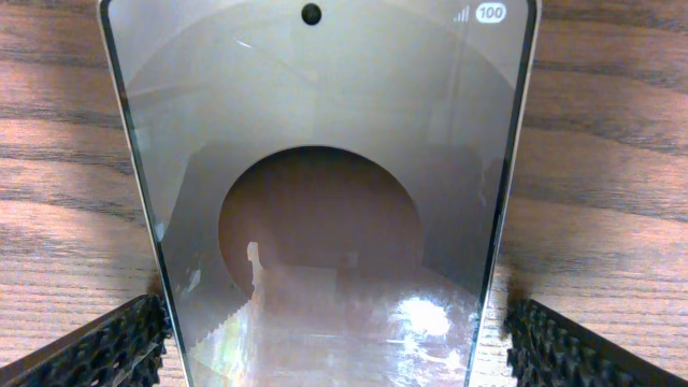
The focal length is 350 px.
The end effector points straight at the phone at (324,112) after shifting 0.1 inches left and 2.2 inches up.
